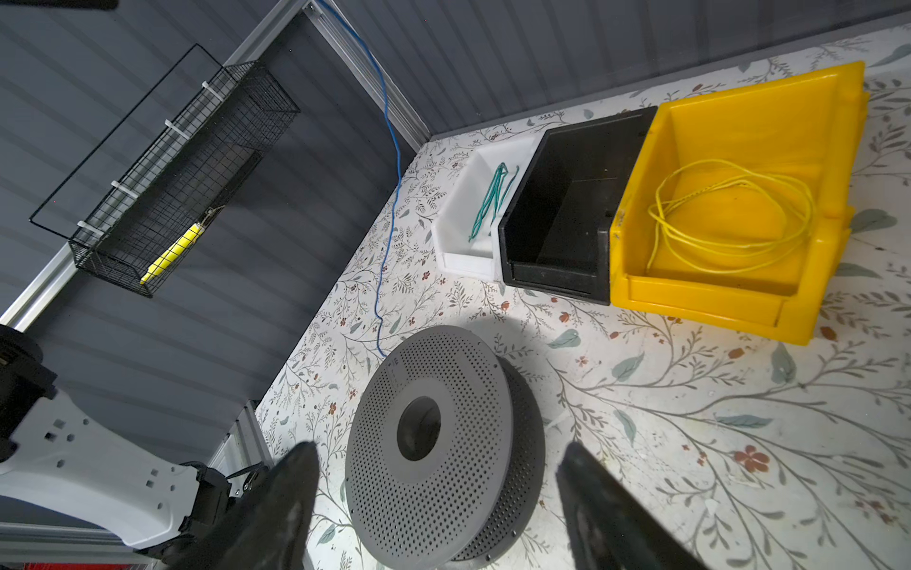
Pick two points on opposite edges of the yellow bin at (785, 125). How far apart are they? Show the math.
Real size: about 18.2 cm
Edges: (710, 324), (761, 84)
Apparent size = sqrt((761 - 710)^2 + (324 - 84)^2) = 245 px
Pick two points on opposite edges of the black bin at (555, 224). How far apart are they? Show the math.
Real size: about 18.5 cm
Edges: (547, 291), (589, 121)
Apparent size = sqrt((589 - 547)^2 + (291 - 121)^2) = 175 px
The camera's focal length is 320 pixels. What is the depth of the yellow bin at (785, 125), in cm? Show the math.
Depth = focal length * real size / apparent size = 320 * 18.2 / 245 = 23.8 cm
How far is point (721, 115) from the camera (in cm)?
27.5
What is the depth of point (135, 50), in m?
0.52
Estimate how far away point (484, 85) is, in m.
0.64
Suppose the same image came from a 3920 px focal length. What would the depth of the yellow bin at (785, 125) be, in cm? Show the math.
Depth = focal length * real size / apparent size = 3920 * 18.2 / 245 = 291.2 cm
